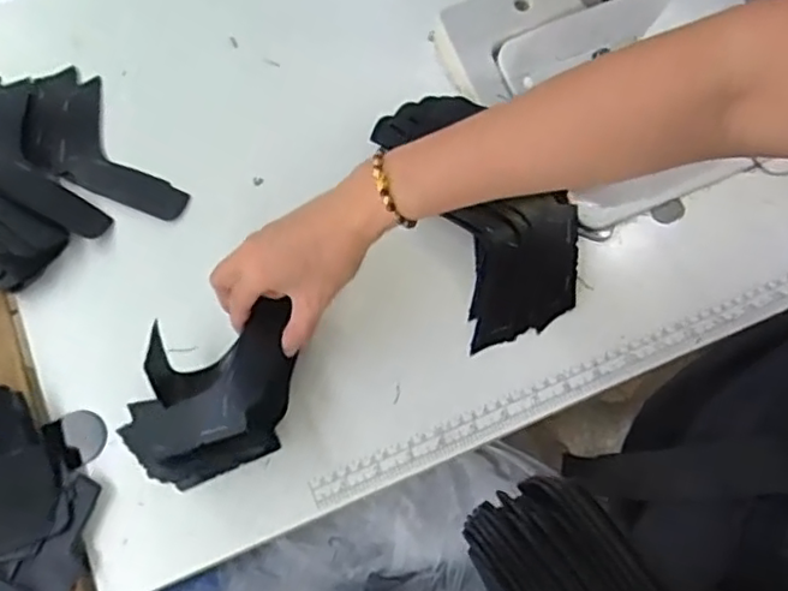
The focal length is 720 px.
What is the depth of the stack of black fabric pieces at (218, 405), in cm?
51.5
